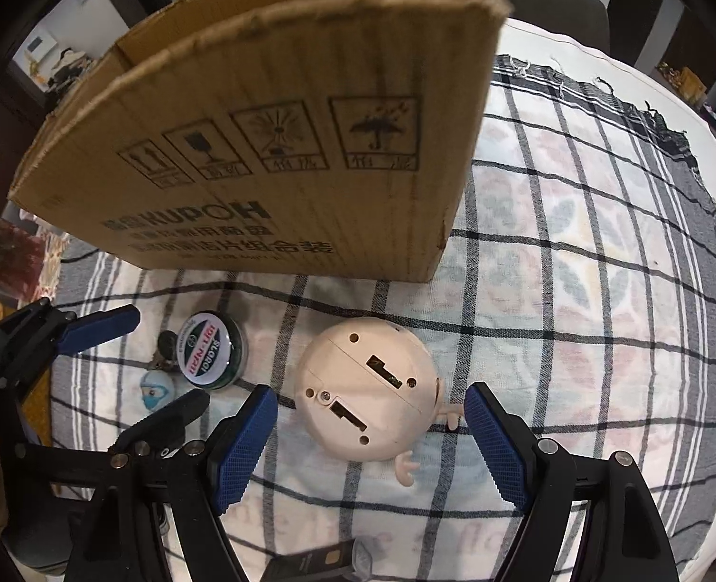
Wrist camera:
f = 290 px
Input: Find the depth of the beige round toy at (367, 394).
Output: 122 mm
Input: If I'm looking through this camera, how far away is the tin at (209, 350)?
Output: 155 mm
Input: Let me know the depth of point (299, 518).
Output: 137 mm
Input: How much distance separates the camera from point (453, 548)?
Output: 119 mm
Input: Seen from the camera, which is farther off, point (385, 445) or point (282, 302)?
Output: point (282, 302)
